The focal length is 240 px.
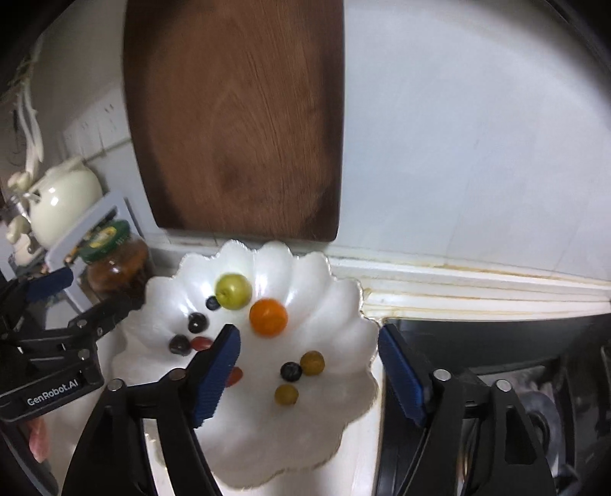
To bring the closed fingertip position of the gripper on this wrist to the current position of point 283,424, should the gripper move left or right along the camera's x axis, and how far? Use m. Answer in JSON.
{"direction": "left", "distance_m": 0.025}

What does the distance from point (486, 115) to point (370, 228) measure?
20.0 cm

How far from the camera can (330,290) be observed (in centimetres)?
27.2

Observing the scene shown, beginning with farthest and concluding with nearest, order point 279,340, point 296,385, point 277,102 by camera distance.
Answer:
point 279,340 → point 296,385 → point 277,102

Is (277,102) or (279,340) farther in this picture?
(279,340)

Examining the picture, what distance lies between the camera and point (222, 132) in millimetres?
199

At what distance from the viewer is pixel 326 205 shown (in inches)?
9.09

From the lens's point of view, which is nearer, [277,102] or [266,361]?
[277,102]

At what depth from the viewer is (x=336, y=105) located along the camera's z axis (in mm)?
167

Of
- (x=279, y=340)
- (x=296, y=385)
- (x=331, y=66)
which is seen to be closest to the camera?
(x=331, y=66)

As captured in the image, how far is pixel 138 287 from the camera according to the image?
23.8cm

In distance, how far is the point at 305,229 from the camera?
256mm

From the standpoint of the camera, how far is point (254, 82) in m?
0.162

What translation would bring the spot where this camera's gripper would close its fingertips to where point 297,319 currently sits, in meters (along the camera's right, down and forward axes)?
(-0.015, 0.034, 0.156)

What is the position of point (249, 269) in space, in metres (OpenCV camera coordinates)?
(-0.080, 0.009, 0.310)

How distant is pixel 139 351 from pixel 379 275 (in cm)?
32.0

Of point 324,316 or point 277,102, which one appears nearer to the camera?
point 277,102

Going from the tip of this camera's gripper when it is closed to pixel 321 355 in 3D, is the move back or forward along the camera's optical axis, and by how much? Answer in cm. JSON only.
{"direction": "forward", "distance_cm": 10.2}

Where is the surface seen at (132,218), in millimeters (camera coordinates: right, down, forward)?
(-328, -81, 342)

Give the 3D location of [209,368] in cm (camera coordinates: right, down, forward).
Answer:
(-3.8, 4.0, 7.8)

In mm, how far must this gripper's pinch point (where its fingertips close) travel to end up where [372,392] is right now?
86

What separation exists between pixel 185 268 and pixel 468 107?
1.258ft

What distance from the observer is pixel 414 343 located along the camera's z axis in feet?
0.831

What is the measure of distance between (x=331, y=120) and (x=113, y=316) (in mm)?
225

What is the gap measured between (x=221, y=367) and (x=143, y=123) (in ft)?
0.952

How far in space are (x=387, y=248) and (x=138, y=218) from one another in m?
0.417

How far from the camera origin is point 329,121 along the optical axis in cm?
17.8
